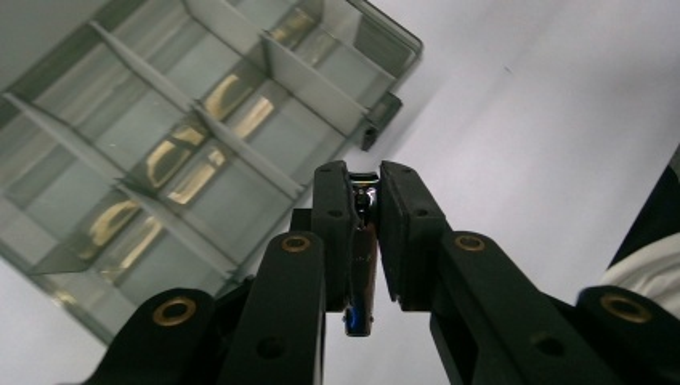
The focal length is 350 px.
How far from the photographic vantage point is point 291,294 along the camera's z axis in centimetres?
5.8

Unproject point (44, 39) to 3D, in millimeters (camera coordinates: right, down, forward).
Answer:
(-169, -88, 198)

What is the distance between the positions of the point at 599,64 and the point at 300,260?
10.64 inches

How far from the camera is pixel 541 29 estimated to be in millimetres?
237

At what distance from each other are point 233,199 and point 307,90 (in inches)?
2.85

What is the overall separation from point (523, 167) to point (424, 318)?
4.38 inches

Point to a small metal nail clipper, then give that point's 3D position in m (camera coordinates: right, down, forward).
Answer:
(361,265), at (0.006, 0.021, 0.099)

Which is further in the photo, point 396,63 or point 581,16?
point 581,16

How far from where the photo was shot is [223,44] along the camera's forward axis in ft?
0.686

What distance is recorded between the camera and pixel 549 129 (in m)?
0.223

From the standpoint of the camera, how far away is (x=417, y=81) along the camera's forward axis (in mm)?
219

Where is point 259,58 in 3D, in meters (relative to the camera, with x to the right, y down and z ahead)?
(-0.042, -0.070, 0.180)

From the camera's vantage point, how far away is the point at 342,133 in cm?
20.4

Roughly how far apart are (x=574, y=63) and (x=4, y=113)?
1.068 feet

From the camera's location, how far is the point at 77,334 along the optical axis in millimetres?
173

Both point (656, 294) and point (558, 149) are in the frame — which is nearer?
point (558, 149)

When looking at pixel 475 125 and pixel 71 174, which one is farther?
pixel 475 125

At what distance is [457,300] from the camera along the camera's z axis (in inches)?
2.54
